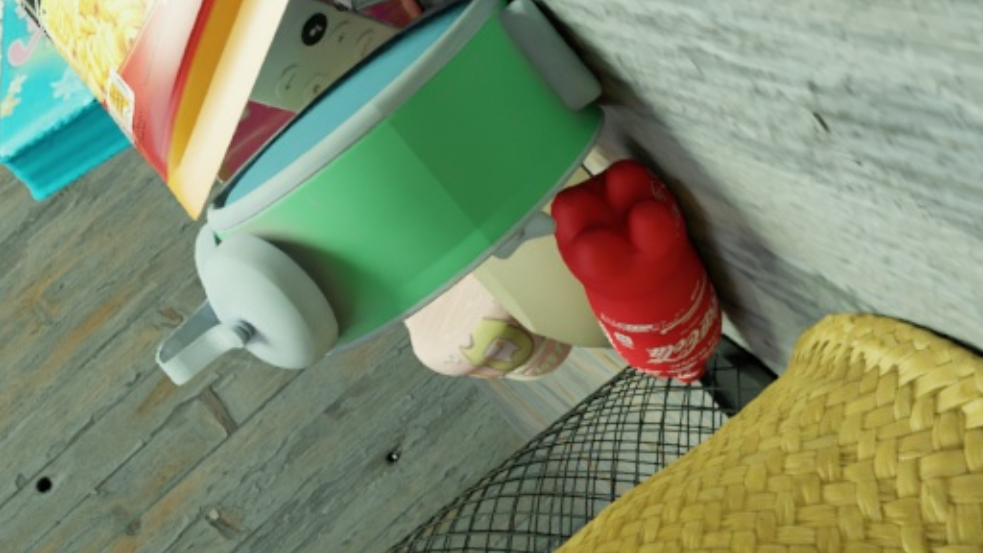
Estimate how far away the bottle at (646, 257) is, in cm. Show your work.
Edge pixels: (588, 178), (698, 381)
Physical span: about 8.1 cm
Span in pixels = sqrt((698 - 588)^2 + (381 - 178)^2) = 231 px
Focal length: about 1760 px
Distance from the camera = focal length * physical span / span in pixels = 1760 * 8.1 / 231 = 61.7 cm
